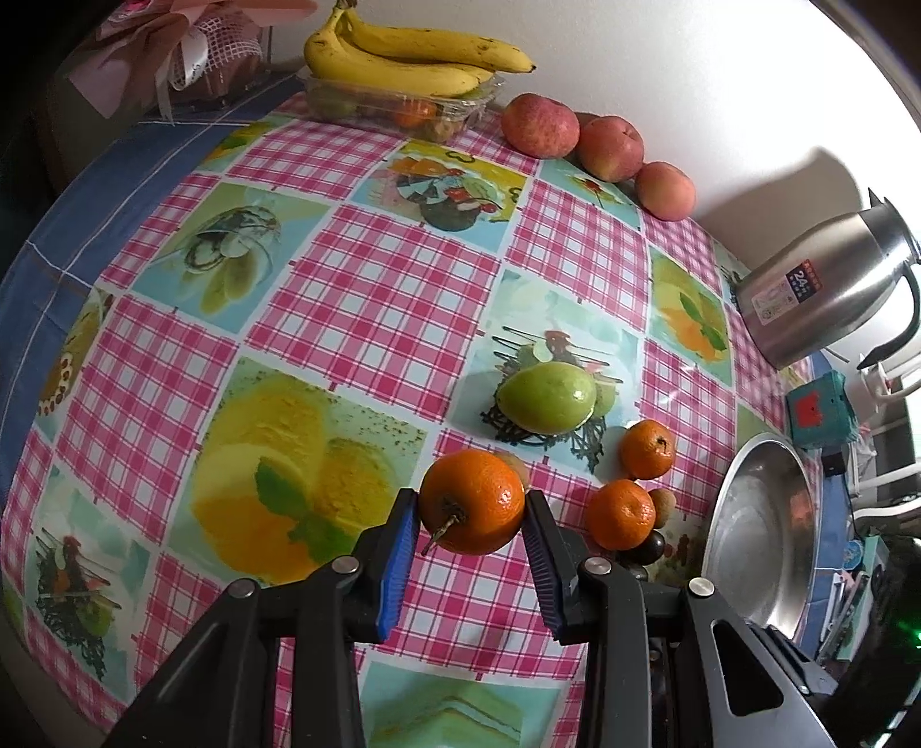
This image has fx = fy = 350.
Compared to the dark fruit at column 650, row 549, is the orange at column 471, row 497 more to the left or to the right in this photo?
left
Is the dark fruit at column 650, row 549 a place that the orange at column 471, row 497 reaches by moving closer to the camera or farther from the camera?
farther
What camera-frame translation would place the green fruit at column 551, row 396 exactly where the dark fruit at column 650, row 549 is (left/right, up/down, forward/back)? Report lengths in metres.
0.066 right; 0.089 down; 0.002 forward
width of the orange at column 471, row 497 less than 0.084 m? Answer yes or no.
Yes
The gripper's maximum opening is 0.078 m. Is the green fruit at column 551, row 396 too wide to go between the fingers? Answer yes or no.
No
